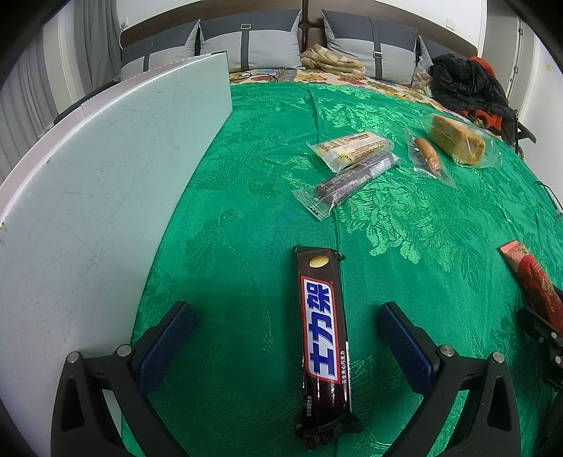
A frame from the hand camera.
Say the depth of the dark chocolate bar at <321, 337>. 0.087 m
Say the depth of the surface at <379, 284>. 0.121 m
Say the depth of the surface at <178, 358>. 0.095 m
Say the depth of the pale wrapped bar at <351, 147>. 0.182 m
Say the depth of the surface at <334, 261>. 0.111 m
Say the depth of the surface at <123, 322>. 0.093 m
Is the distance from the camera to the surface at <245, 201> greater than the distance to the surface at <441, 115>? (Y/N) N
